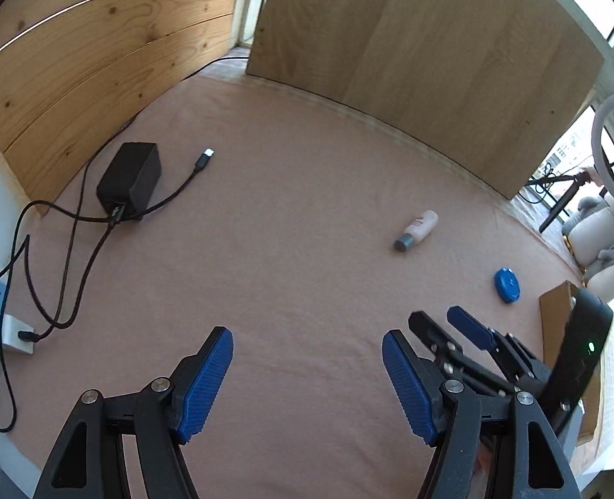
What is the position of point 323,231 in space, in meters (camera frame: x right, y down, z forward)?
(0.016, -0.017, 0.252)

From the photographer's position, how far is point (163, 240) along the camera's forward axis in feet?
0.674

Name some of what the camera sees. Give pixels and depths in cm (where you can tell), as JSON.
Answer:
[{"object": "round blue lid", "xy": [507, 284], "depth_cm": 27.9}, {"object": "brown cardboard box", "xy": [556, 306]}, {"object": "black power brick", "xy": [132, 180], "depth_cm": 17.8}, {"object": "wood planks", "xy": [91, 64]}, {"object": "bare pink table", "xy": [289, 233], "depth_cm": 24.1}, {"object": "small pink bottle", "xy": [417, 229], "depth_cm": 26.4}]

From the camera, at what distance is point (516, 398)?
0.059 m

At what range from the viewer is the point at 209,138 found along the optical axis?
0.905ft

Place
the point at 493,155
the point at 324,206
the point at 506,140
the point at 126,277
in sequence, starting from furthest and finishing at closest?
the point at 493,155 > the point at 506,140 > the point at 324,206 > the point at 126,277

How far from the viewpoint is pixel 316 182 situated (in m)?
0.280

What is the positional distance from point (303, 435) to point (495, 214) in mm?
434

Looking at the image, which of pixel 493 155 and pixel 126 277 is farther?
pixel 493 155

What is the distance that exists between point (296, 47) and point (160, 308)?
405 millimetres

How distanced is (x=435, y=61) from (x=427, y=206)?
9.33 inches

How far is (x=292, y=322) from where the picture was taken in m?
0.202

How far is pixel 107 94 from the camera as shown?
0.199 metres

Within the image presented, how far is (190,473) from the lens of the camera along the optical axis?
4.90 inches

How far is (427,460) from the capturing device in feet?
0.541

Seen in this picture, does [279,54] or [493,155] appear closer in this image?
[279,54]

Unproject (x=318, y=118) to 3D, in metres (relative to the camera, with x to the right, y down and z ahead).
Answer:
(0.016, -0.187, 0.347)

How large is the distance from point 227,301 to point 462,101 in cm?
43.9
